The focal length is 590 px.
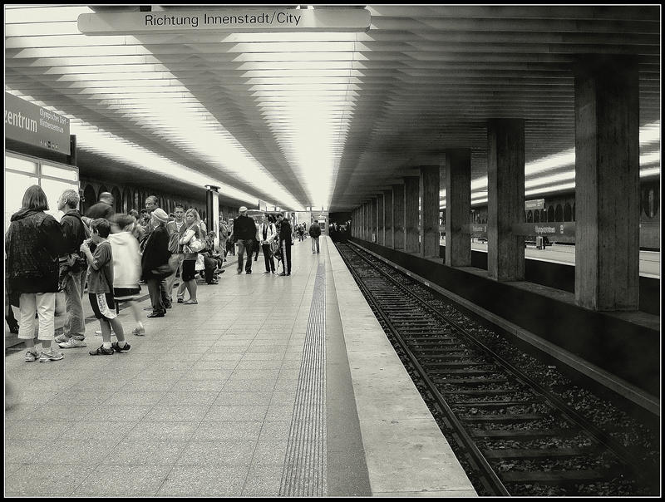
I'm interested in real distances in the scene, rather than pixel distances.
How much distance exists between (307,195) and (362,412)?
1316 inches

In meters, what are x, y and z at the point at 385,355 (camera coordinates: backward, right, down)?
(-6.52, 0.58, 1.15)

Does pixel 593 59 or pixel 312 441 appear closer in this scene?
pixel 312 441

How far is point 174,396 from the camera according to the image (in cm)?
488

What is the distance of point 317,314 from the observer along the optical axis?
31.6 feet

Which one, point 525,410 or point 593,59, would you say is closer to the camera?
point 525,410

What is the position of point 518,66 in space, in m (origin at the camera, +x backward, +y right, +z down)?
(-8.29, 2.61, -2.60)

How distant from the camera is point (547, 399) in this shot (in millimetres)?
6016

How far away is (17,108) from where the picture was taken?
730 centimetres

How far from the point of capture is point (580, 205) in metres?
8.85

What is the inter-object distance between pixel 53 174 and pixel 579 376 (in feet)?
24.3

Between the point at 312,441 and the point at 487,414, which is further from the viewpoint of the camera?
the point at 487,414

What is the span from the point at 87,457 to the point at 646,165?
23.1 m

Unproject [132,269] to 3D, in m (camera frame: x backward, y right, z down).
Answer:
(-6.40, -2.17, 0.20)

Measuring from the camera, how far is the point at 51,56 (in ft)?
26.0

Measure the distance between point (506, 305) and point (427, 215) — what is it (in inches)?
445

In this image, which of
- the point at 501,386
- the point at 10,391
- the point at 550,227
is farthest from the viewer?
the point at 550,227

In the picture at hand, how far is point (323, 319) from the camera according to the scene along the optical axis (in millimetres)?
9156

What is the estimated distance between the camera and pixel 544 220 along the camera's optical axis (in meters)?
46.5

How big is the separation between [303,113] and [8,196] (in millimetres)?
5779

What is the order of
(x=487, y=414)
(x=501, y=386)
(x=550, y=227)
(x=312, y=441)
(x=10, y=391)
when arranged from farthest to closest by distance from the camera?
(x=550, y=227), (x=501, y=386), (x=487, y=414), (x=10, y=391), (x=312, y=441)

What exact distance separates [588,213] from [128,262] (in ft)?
21.0

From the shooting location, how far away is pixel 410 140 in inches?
608
